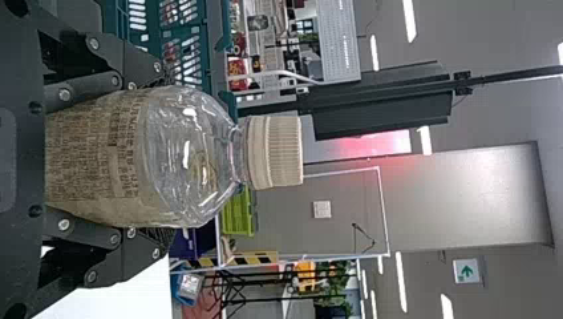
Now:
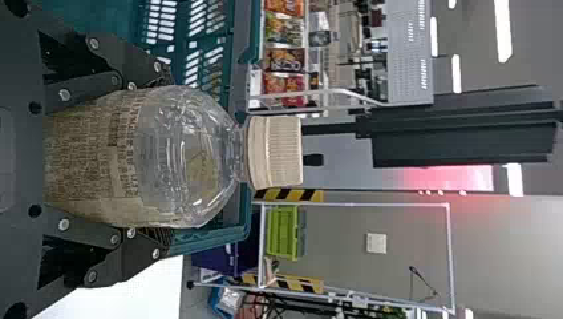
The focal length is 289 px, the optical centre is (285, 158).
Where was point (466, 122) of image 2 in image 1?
[388, 95]
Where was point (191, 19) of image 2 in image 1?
[163, 10]
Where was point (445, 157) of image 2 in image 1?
[374, 125]
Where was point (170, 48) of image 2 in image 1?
[144, 37]
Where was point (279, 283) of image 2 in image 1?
[237, 261]
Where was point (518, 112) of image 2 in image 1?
[425, 83]
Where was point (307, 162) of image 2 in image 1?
hidden
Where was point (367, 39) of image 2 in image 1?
[291, 20]
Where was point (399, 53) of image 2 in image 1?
[329, 36]
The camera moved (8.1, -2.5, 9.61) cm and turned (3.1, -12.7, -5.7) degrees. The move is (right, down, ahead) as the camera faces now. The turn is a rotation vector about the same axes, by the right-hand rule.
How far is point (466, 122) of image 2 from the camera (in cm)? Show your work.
Match in image 1: (388, 95)
Lens distortion: small
With the camera's turn undone = (388, 95) rotated by (-3.1, 12.7, 5.7) degrees = (472, 120)
Disparity in x = 472 - 466 = 6 px, too small to triangulate
Depth: about 117.5 cm
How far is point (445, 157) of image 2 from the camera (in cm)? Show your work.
Match in image 1: (374, 125)
Lens distortion: small
With the camera's turn undone = (374, 125) rotated by (-3.1, 12.7, 5.7) degrees = (452, 152)
Disparity in x = 452 - 445 = 7 px, too small to triangulate
Depth: about 128.0 cm
